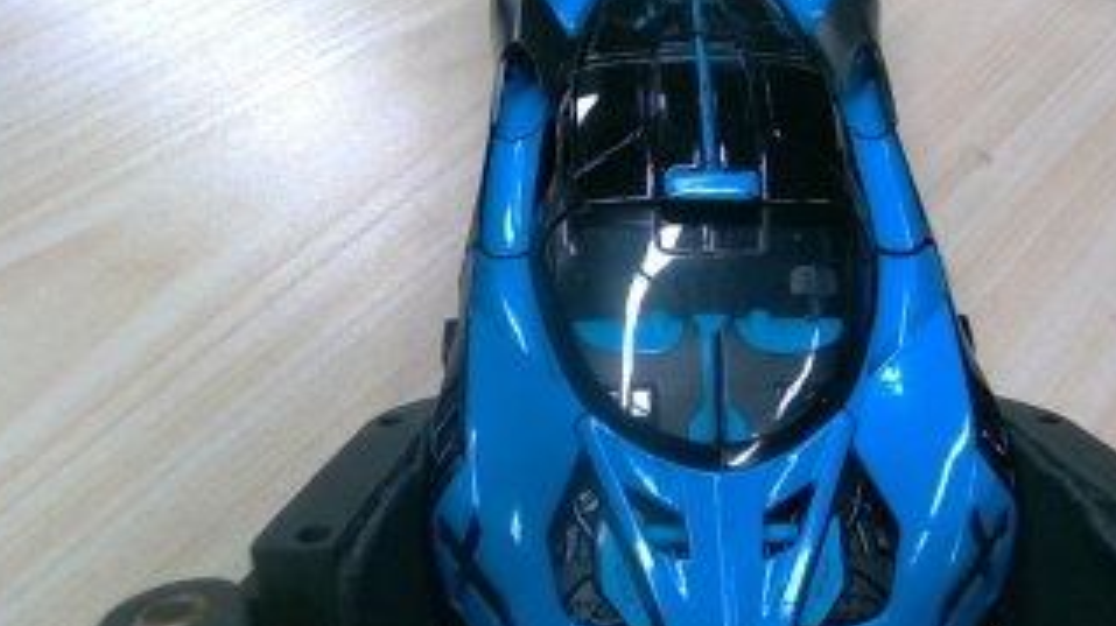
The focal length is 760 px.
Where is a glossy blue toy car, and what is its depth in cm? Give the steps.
Position in the image: (725, 519)
Endpoints: (446, 386), (984, 386)
Size in the image = 984 - 446 = 538 px
Real size ≈ 5.8 cm
Distance = focal length * real size / size in the image = 760 * 5.8 / 538 = 8.2 cm
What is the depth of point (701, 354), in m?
0.083
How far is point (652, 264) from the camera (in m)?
0.087
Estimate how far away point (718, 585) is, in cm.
7.3
